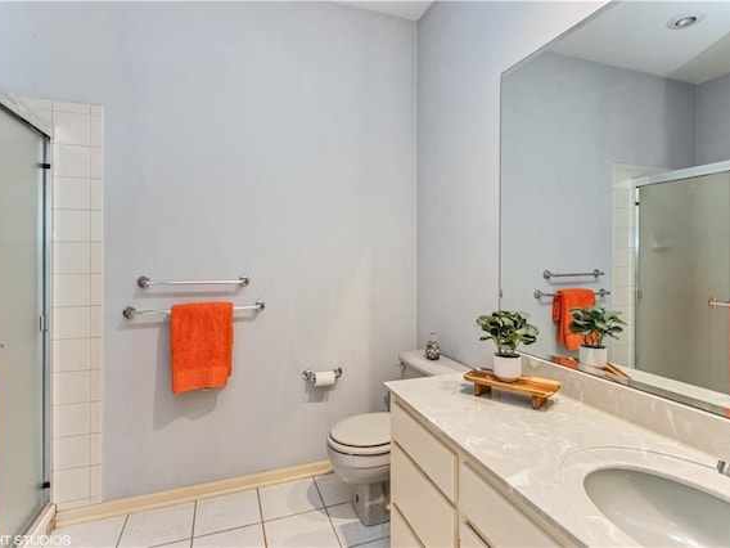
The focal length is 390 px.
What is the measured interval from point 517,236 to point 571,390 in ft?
2.10

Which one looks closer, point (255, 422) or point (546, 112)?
point (546, 112)

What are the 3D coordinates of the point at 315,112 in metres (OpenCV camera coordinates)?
(-0.28, -0.91, 2.18)

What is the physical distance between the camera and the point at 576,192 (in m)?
1.38

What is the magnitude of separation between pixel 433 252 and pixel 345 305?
60 centimetres

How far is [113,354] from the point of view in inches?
74.4

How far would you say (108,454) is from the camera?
1896mm

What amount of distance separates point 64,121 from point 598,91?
2219 millimetres

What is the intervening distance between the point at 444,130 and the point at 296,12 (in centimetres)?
105

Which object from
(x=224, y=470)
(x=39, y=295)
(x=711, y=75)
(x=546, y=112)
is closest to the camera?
(x=711, y=75)

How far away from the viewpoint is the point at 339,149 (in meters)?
2.23

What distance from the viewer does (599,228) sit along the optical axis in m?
1.28

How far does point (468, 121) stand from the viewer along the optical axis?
1870mm

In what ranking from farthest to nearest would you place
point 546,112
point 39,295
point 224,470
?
point 224,470, point 39,295, point 546,112

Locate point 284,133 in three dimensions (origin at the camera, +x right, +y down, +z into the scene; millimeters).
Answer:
(-437, -773, 2135)

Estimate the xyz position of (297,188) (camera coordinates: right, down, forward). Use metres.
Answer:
(-0.37, -0.48, 2.16)

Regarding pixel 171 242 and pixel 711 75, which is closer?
pixel 711 75

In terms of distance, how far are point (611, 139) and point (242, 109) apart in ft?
5.66

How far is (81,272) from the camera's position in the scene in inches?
72.2

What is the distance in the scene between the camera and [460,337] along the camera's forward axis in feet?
6.42

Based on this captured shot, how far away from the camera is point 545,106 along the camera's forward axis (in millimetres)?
1475

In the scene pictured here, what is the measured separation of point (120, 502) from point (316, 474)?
953 millimetres

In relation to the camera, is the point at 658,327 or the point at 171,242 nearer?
the point at 658,327
